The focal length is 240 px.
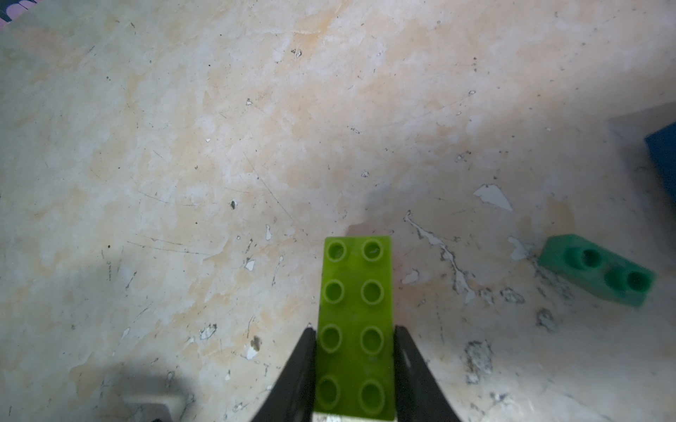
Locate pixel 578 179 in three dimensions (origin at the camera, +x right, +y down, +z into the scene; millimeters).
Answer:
(120, -13, 123)

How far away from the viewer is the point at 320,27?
0.609 feet

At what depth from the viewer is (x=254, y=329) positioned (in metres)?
0.16

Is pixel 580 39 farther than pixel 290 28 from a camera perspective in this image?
No

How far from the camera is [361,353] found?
84mm

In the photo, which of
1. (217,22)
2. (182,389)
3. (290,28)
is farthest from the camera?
(217,22)

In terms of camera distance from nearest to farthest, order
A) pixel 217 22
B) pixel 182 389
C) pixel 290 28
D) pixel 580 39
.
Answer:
pixel 580 39 → pixel 182 389 → pixel 290 28 → pixel 217 22

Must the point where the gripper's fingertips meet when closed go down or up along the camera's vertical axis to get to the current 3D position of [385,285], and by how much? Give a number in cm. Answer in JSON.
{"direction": "up", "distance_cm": 2.2}

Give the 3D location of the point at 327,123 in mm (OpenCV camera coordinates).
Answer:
(-14, -54, 169)

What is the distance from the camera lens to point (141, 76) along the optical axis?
23.6 cm

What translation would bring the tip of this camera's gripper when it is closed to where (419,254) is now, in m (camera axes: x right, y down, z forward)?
(0.041, -0.024, 0.042)

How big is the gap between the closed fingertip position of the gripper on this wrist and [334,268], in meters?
0.03

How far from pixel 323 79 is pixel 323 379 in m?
0.17

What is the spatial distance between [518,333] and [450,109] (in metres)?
0.12

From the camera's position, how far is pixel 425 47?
0.16 m

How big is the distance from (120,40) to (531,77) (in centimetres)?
38.9

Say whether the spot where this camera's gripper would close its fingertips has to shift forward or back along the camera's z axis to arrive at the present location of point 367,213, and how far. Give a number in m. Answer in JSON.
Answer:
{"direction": "forward", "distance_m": 0.055}

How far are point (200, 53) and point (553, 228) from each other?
11.72 inches

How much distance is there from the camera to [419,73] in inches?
6.18

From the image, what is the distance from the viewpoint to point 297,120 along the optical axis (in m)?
0.18

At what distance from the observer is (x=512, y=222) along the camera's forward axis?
12.8cm

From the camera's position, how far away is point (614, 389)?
10.6 centimetres

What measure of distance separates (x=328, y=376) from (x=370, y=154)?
11.6 cm

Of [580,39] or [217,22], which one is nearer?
[580,39]

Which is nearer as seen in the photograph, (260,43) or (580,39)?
(580,39)

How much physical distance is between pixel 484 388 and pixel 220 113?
9.80 inches

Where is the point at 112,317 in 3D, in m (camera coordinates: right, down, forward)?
(-0.191, 0.084, 0.191)
